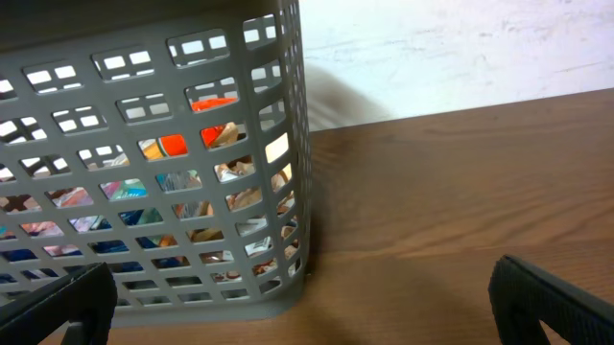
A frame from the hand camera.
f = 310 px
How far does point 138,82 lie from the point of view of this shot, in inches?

5.7in.

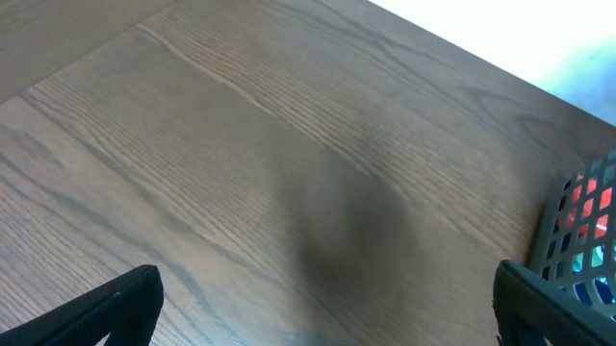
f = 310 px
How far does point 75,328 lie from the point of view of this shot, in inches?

2.4in.

